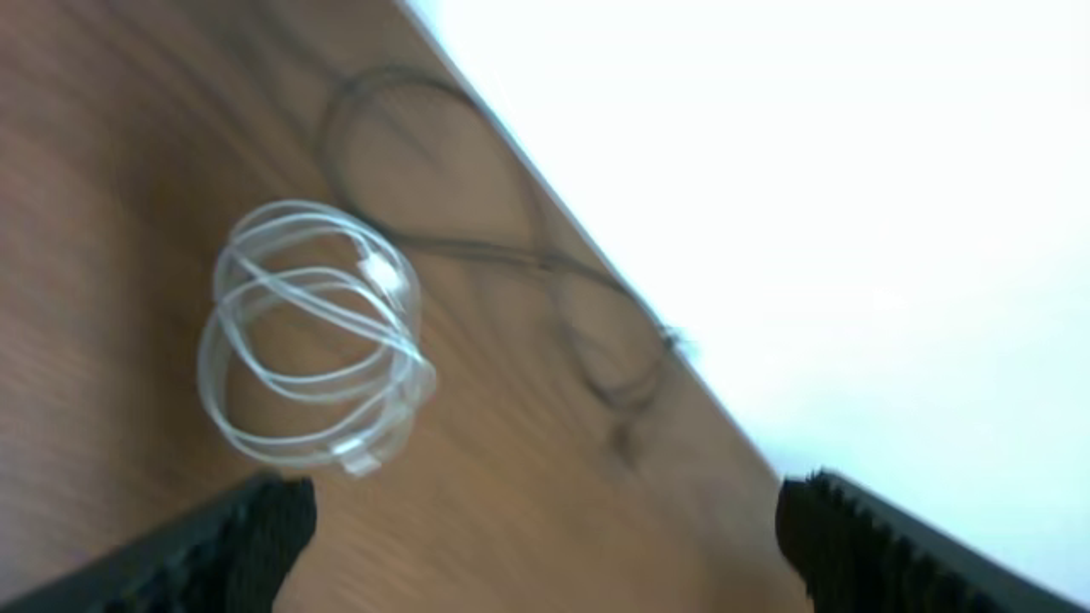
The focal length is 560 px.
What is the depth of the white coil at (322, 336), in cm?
32.1
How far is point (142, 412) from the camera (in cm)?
25.7
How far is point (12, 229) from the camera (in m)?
0.23
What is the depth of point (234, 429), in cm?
28.5
